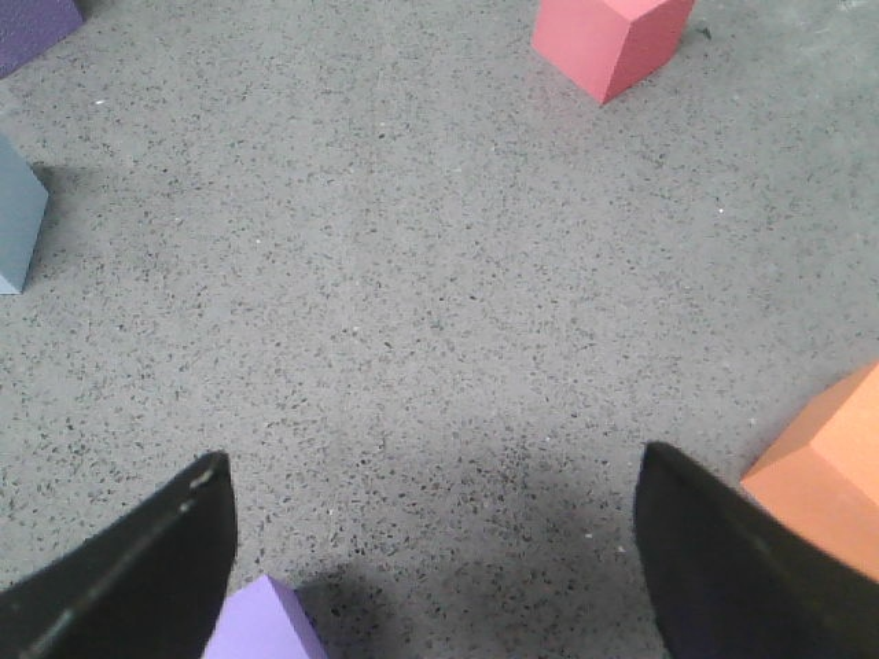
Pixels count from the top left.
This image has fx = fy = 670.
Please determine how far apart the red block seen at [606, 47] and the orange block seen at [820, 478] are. 24.4 centimeters
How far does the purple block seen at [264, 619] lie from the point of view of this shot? 21.6 centimeters
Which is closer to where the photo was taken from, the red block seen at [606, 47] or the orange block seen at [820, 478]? the orange block
